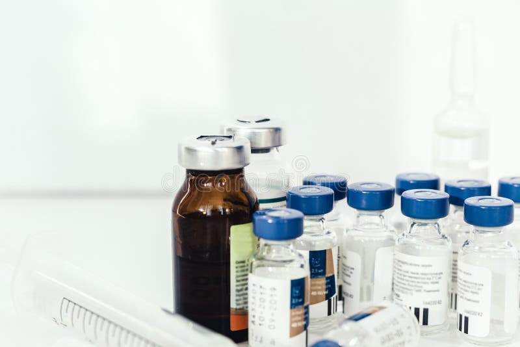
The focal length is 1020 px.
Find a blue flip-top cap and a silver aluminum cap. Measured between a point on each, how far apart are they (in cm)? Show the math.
Blue flip-top cap: pixel (278, 223), depth ≈ 27.2 cm
Silver aluminum cap: pixel (214, 153), depth ≈ 28.0 cm
Difference in the image plane ≈ 2.6 cm
Depth difference = 28.0 − 27.2 = 0.8 cm
Total distance = √(difference in the image plane² + depth difference²) = √(2.6² + 0.8²) = 2.7 cm
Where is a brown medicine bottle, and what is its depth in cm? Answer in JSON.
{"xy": [214, 233], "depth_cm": 28.5}
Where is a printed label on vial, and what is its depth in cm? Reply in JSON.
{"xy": [240, 272], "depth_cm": 29.0}
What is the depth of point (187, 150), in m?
0.283
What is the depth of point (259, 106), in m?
0.428
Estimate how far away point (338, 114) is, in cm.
42.9
